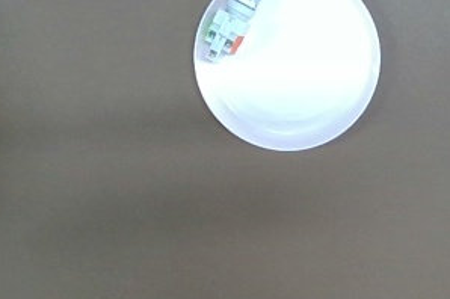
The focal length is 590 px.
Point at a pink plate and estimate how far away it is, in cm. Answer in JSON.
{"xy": [311, 98], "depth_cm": 59.6}
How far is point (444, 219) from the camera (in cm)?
61.4
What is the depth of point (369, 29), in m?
0.57
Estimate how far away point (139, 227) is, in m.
0.62
